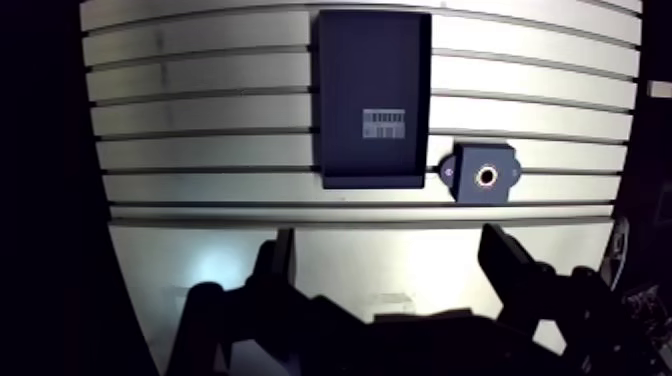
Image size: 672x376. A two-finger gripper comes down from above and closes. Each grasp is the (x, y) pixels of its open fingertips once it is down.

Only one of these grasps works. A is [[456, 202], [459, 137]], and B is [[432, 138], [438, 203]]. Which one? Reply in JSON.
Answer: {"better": "A", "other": "slips"}

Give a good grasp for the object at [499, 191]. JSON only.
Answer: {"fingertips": [[451, 200], [465, 136]]}

